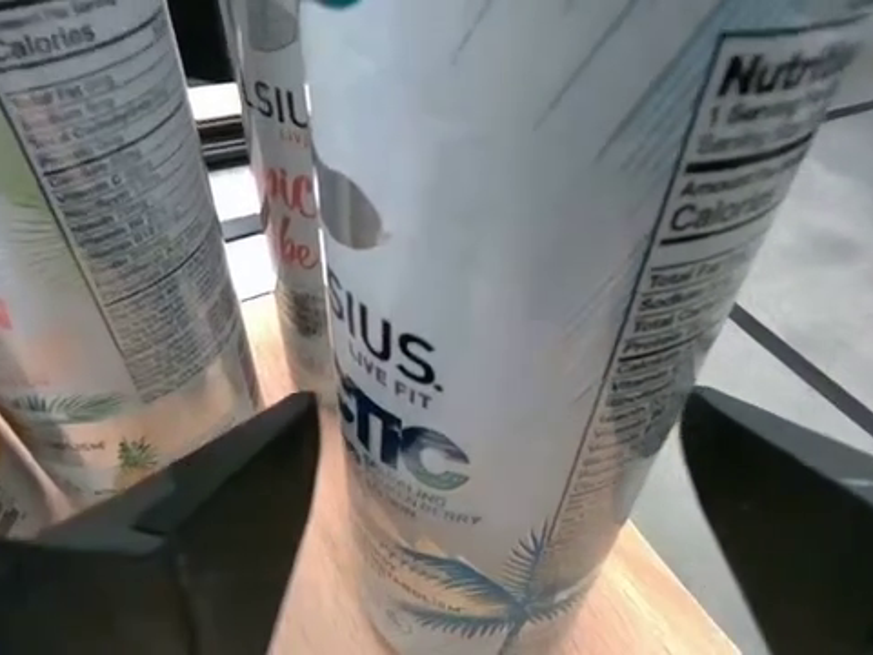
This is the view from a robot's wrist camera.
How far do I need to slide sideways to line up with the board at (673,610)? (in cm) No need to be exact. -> 5 right
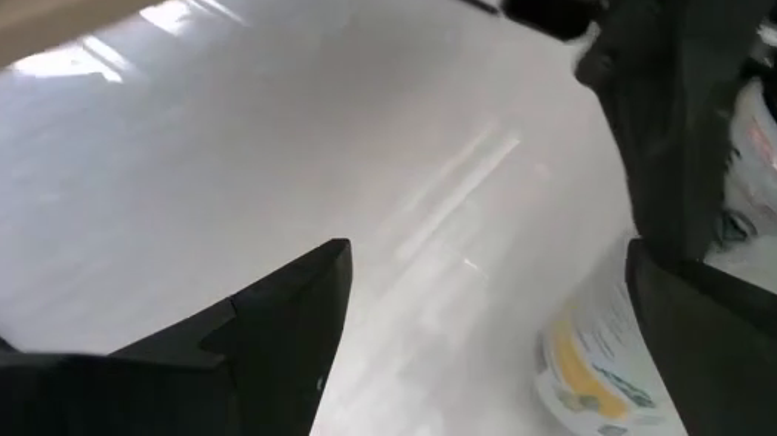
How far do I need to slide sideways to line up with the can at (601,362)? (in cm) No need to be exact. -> 5 right
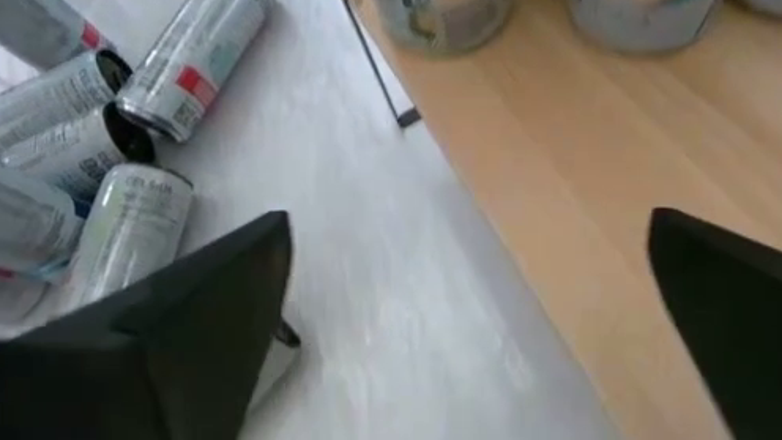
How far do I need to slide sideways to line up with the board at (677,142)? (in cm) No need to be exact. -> 8 right
